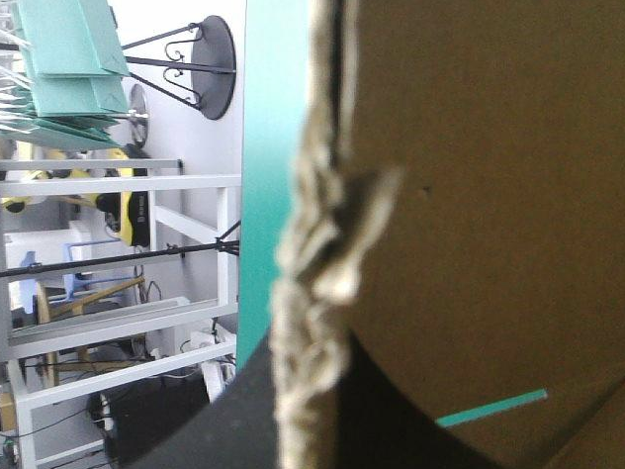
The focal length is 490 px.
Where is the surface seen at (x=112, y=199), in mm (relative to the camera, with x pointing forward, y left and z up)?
(3493, 1432, 253)

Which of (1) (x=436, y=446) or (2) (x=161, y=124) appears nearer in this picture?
(1) (x=436, y=446)

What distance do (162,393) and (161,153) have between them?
5.033ft

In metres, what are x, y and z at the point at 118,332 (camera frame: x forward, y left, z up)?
(2.017, 0.790, -0.399)

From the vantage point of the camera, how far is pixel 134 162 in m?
2.936

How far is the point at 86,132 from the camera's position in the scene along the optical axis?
78.13 inches

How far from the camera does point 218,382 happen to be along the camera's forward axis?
2323 mm

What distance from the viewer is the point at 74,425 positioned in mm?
2386

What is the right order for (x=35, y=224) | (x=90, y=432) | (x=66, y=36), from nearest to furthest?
(x=66, y=36), (x=90, y=432), (x=35, y=224)

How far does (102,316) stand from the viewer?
2341 mm

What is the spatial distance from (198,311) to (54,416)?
2.767 feet

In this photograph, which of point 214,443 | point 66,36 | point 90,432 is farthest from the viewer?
point 90,432

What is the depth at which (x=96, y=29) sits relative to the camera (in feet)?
5.974

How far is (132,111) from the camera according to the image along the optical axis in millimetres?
3377

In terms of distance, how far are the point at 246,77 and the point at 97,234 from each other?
158.37 inches

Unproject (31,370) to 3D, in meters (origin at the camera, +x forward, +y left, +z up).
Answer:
(3.165, 1.785, -0.861)

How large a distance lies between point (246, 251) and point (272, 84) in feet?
0.634

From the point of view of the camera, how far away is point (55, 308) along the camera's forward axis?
3.511m

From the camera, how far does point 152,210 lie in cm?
306.7

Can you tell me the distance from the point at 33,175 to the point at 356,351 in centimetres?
325.2

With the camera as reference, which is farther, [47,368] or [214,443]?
[47,368]

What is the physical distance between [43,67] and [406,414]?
1997mm

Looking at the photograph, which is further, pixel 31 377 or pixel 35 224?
pixel 35 224
